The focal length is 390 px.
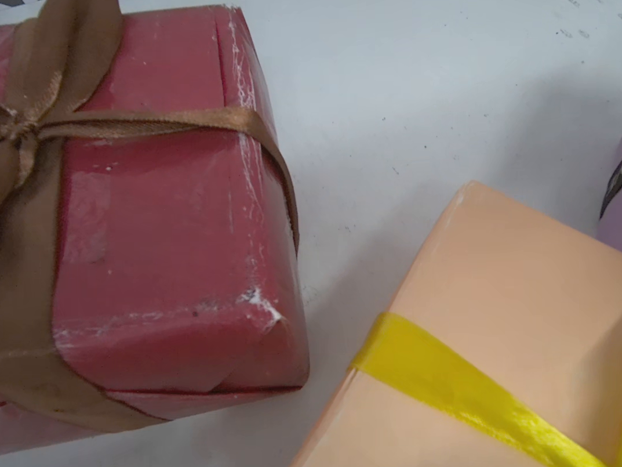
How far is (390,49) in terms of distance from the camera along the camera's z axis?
28.6 cm

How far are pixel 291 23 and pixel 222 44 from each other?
6.64 inches

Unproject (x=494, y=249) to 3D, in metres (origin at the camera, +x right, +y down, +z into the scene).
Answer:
(0.063, 0.005, 0.125)

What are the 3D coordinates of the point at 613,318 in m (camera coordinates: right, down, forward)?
(0.096, 0.025, 0.109)

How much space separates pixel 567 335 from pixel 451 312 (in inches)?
1.43

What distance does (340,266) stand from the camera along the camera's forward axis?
0.20 m

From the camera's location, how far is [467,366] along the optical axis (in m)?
0.11

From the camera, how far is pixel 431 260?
0.12 meters

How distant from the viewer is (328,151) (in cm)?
23.8

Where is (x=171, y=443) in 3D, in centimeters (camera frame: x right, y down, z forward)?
(-5.6, 8.1, 15.8)

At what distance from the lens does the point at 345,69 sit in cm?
27.7

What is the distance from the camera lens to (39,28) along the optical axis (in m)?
0.15

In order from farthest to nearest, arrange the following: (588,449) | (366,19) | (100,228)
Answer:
(366,19) → (100,228) → (588,449)

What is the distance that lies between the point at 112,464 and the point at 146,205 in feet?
0.34

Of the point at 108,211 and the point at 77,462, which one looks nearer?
the point at 108,211

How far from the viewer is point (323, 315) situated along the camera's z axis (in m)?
0.18

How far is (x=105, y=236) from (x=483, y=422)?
0.386 ft

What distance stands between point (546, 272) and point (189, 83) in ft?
0.45

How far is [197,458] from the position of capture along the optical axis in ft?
0.50

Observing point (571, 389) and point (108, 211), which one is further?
point (108, 211)

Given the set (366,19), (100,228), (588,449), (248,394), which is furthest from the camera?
(366,19)

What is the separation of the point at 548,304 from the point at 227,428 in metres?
0.13

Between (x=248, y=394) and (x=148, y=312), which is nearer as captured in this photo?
(x=148, y=312)
